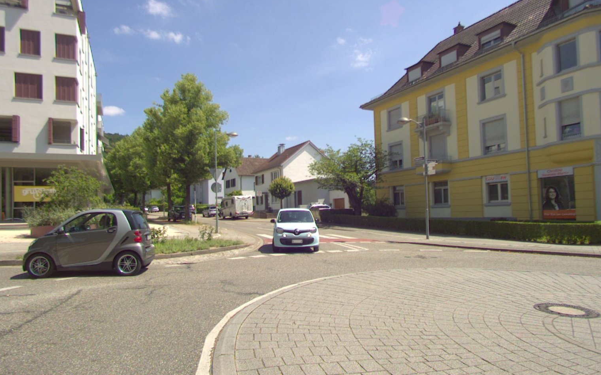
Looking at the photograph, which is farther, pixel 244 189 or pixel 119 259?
pixel 244 189

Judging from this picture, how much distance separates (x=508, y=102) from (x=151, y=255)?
23.5 m

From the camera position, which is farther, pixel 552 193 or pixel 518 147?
pixel 518 147

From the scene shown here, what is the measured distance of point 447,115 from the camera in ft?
94.4

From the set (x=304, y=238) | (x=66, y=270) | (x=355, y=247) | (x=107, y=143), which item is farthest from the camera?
(x=107, y=143)

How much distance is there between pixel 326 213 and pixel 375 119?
400 inches

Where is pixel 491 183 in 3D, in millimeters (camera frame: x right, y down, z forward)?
(12305, -217, 26097)

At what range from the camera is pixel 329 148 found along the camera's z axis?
34.0 metres

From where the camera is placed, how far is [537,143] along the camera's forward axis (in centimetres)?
2310

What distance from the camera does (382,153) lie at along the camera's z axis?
35.2 meters

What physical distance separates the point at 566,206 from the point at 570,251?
9.91 metres

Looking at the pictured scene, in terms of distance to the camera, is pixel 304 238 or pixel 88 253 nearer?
pixel 88 253

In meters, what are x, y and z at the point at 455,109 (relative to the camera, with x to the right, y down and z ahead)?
(10.81, -5.30, 28.23)

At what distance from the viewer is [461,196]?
90.7 feet

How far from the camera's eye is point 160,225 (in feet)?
30.4

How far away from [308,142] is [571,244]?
41.5 metres

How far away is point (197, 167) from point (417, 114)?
59.9 ft

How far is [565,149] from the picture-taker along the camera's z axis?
21.2 meters

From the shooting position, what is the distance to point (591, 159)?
67.4 feet

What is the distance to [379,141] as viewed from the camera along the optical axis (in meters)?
35.5

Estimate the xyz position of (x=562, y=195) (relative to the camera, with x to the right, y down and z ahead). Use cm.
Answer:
(1424, 46, 2215)

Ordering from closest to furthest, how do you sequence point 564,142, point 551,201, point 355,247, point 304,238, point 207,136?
point 304,238 → point 355,247 → point 564,142 → point 551,201 → point 207,136

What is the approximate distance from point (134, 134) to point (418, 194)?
51508 millimetres
